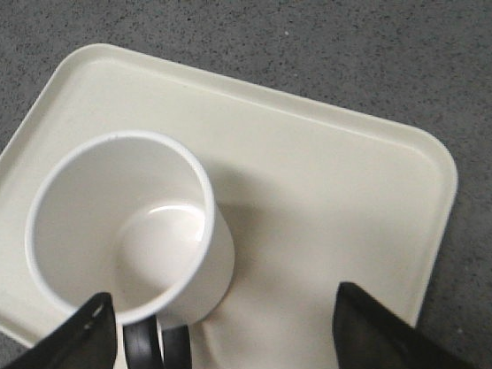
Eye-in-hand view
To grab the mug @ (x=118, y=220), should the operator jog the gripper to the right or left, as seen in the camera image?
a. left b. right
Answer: a. left
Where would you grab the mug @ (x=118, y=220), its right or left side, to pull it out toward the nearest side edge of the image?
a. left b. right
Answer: a. left
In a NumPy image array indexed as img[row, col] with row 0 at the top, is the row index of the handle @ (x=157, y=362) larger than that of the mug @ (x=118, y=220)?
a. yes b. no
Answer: a. yes
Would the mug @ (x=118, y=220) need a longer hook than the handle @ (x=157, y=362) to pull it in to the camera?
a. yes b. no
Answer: a. yes
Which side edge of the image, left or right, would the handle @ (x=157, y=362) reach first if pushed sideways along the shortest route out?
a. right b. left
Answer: b. left
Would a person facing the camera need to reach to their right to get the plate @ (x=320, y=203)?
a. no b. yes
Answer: a. no
